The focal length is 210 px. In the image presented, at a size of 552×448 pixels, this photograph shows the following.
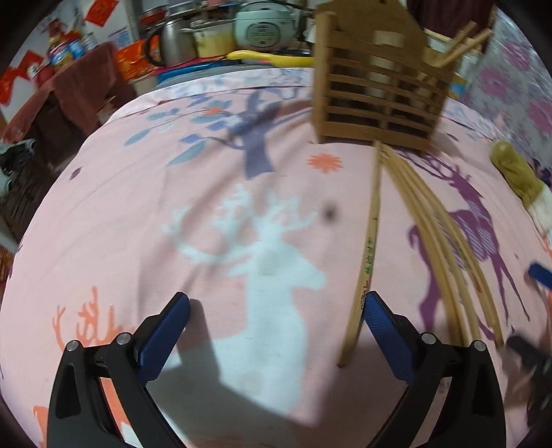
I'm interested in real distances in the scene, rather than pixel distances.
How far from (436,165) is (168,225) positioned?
0.284 meters

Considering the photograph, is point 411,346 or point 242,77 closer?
point 411,346

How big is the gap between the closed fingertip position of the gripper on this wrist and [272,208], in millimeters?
55

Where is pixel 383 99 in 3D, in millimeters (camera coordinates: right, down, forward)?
(102, -131, 156)

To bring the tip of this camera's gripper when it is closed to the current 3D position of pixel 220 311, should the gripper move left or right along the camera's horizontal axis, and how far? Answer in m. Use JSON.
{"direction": "left", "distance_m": 0.030}

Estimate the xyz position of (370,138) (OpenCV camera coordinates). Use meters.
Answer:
(0.098, -0.102, 0.193)

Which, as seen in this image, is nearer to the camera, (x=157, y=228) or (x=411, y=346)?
(x=411, y=346)

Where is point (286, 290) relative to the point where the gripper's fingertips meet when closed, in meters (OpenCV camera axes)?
(0.005, -0.004, -0.015)

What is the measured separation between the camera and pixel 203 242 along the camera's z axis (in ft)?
0.428

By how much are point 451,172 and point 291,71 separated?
352 millimetres

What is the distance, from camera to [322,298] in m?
0.113

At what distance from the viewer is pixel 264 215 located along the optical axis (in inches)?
5.62

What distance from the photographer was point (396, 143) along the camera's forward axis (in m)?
0.194

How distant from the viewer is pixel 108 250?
0.409 feet

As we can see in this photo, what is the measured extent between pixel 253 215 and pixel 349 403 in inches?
5.12

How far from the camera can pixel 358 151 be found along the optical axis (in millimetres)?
190

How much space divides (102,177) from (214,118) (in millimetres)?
154

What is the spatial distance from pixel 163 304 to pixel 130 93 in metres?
2.169

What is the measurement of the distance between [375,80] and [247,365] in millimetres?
239

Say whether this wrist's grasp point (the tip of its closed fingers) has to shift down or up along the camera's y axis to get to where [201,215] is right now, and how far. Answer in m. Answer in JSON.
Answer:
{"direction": "up", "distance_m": 0.048}

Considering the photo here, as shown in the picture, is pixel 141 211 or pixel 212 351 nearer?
pixel 212 351

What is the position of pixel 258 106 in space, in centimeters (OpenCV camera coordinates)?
(-2.4, -16.7, 24.0)

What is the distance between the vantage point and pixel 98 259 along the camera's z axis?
12.0cm

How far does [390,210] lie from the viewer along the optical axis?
0.485 feet

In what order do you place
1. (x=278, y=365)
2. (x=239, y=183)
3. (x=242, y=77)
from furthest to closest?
(x=242, y=77) > (x=239, y=183) > (x=278, y=365)

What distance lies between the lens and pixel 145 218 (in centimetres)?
14.0

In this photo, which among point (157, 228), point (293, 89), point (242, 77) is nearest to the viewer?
point (157, 228)
